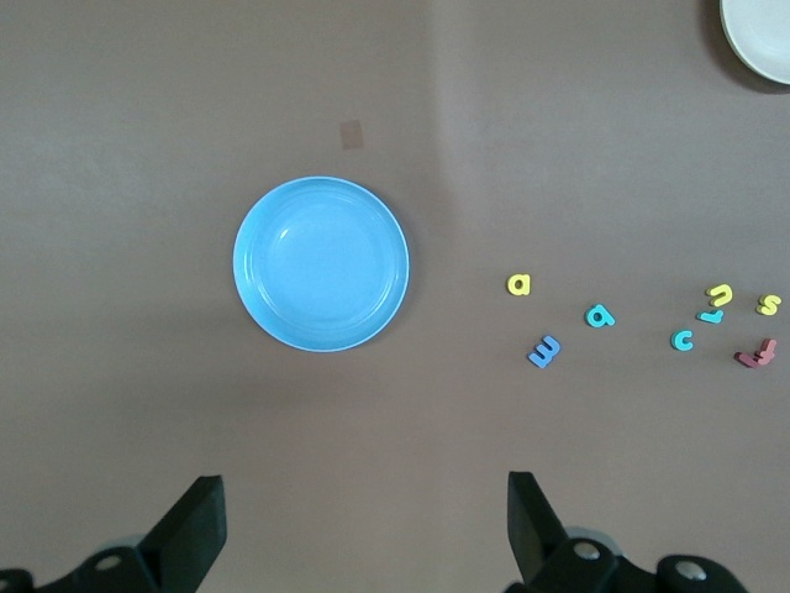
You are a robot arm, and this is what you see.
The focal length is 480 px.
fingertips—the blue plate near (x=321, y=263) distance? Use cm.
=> 41.5 cm
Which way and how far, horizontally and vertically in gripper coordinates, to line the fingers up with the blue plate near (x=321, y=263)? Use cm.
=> left by 8.0 cm, up by 7.2 cm
